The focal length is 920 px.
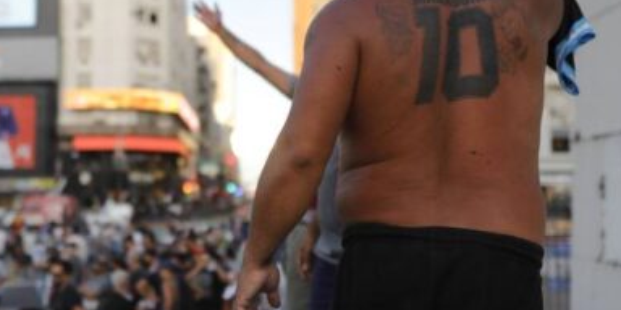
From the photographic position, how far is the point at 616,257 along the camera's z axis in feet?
16.1

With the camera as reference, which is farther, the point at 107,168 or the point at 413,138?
the point at 107,168

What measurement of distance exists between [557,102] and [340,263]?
3899 centimetres

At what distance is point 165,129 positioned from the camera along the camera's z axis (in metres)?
67.6

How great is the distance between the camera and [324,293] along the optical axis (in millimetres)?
3710

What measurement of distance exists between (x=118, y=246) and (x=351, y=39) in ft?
73.6

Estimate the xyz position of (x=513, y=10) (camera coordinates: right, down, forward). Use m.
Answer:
(0.45, -0.32, 2.11)

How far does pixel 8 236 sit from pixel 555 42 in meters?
26.6

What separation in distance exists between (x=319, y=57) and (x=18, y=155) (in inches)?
2589

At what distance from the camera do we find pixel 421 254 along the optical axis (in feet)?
6.33

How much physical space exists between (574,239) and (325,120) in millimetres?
3868

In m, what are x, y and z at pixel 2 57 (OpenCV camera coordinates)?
(-22.37, -7.15, 65.21)

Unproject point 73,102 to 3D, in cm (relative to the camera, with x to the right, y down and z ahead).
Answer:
(-1691, -377, 6463)

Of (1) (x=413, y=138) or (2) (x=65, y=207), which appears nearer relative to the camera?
(1) (x=413, y=138)

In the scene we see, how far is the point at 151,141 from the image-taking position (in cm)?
6612

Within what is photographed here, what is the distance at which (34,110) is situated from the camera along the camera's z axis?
65.2 metres

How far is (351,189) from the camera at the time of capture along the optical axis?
2.06 meters

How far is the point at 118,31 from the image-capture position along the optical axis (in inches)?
2588

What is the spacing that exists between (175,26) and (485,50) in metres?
72.9

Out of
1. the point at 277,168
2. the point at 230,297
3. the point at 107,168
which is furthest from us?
the point at 107,168

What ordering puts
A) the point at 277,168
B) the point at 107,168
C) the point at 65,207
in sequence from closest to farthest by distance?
1. the point at 277,168
2. the point at 65,207
3. the point at 107,168

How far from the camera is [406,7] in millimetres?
2027

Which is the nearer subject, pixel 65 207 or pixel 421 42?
pixel 421 42
